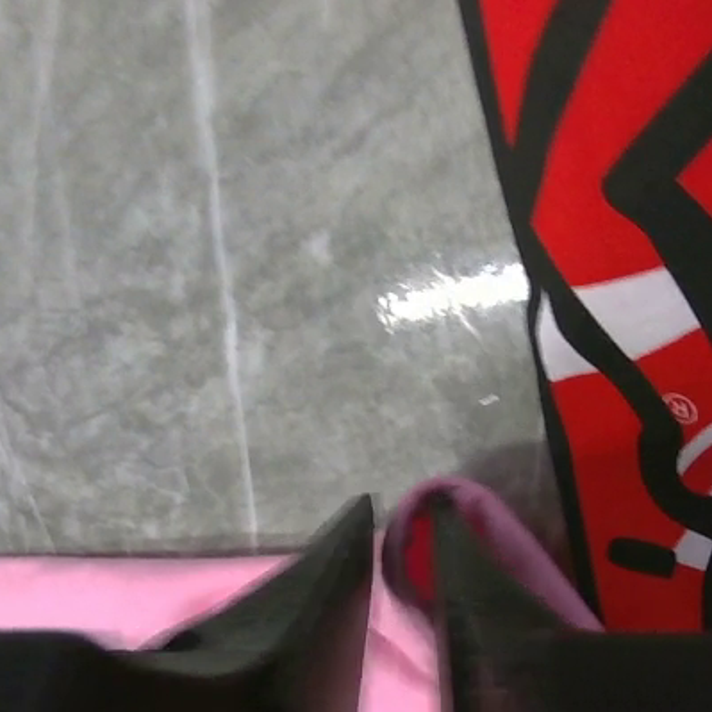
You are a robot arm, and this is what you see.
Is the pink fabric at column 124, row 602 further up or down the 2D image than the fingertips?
down
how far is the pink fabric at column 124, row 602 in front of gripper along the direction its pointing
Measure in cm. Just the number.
3.9
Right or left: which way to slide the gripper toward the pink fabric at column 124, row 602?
left
